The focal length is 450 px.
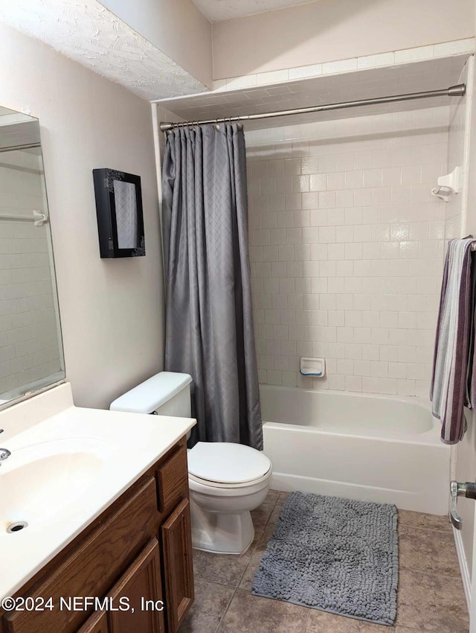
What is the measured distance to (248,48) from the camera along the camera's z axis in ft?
7.55

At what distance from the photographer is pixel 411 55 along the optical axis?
2.06 m

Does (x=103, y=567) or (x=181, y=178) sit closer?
(x=103, y=567)

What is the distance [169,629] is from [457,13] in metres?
2.68

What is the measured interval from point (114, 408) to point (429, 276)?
2.02m

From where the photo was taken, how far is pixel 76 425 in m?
1.65

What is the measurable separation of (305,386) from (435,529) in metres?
1.21

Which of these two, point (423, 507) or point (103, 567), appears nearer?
point (103, 567)

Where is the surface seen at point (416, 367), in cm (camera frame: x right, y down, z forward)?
(115, 33, 292)

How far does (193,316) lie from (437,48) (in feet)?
5.66

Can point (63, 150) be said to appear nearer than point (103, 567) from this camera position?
No

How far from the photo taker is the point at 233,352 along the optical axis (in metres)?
2.51

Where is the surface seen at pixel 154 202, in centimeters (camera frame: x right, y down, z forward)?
(-47, -64, 256)

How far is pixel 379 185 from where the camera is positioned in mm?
2844

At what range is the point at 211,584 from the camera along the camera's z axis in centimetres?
196

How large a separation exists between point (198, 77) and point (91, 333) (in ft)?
4.36

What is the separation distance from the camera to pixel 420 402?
287 centimetres

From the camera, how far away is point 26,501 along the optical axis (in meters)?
1.31

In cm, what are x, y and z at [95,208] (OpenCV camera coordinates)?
(-64, -48, 203)

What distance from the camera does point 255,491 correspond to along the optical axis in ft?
6.55

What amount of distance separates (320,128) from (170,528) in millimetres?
2508

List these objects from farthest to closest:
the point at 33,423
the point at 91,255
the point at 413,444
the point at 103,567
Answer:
1. the point at 413,444
2. the point at 91,255
3. the point at 33,423
4. the point at 103,567

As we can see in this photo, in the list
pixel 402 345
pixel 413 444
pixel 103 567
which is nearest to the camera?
pixel 103 567
